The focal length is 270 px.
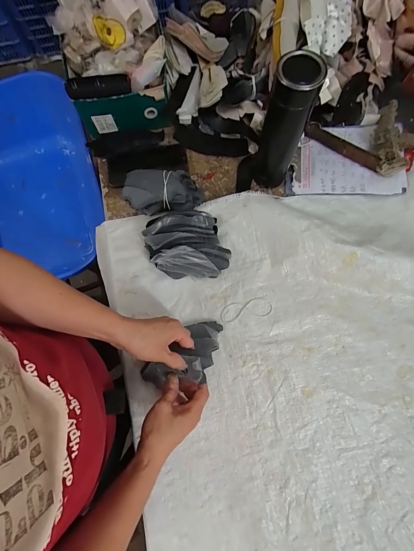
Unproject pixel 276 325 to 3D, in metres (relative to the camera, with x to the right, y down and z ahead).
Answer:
(0.124, 0.089, 0.484)

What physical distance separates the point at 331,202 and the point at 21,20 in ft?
6.005

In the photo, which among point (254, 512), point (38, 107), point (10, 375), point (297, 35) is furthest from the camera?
point (38, 107)

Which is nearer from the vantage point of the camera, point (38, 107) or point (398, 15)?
point (398, 15)

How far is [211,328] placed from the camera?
0.470 metres

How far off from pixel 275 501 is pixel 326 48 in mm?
774

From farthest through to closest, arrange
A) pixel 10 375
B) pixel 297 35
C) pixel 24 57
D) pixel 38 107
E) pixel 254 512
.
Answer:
pixel 24 57 → pixel 38 107 → pixel 297 35 → pixel 254 512 → pixel 10 375

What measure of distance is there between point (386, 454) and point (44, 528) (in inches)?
18.79

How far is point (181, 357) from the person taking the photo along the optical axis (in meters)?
0.387

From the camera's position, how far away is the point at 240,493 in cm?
42.2

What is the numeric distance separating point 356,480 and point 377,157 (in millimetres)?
561

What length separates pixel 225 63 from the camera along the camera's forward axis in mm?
584

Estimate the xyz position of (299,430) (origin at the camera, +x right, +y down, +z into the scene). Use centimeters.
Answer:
(14.9, 25.1, 44.4)

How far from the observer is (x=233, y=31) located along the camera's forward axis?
569mm

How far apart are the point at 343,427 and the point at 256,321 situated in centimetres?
21.6

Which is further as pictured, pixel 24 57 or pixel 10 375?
pixel 24 57

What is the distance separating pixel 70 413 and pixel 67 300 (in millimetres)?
121

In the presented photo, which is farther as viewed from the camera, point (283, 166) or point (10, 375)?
point (283, 166)

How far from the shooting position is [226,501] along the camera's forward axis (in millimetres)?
420

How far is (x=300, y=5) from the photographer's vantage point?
483 mm

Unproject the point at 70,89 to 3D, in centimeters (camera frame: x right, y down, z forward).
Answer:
(-23.8, -32.5, 47.7)

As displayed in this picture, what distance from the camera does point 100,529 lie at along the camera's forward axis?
0.274 metres

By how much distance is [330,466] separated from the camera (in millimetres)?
429
